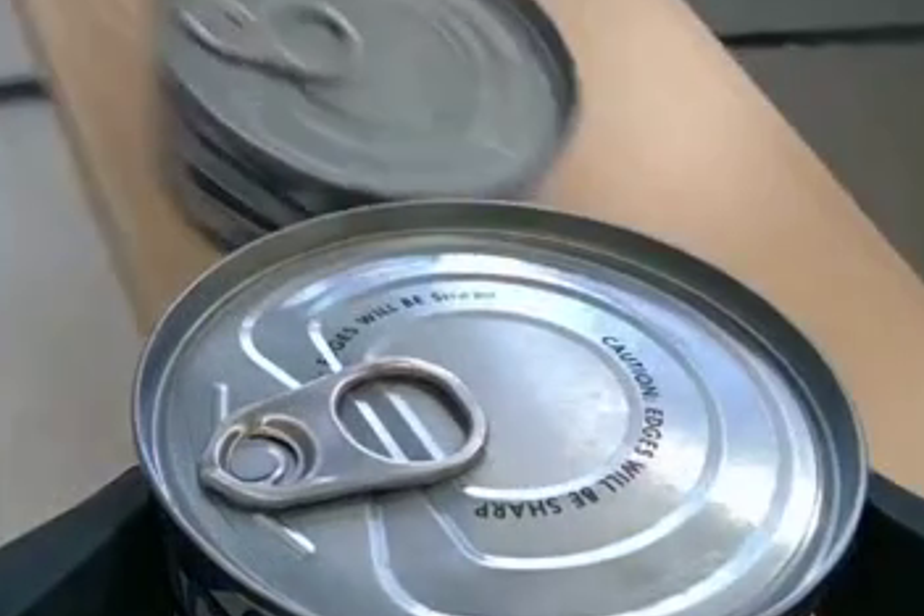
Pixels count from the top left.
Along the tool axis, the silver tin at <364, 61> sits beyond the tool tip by 8 centimeters.
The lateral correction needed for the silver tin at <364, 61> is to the left.
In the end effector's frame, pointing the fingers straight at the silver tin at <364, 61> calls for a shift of 2 centimeters left and 5 centimeters up.
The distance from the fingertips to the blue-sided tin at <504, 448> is 2 centimeters.
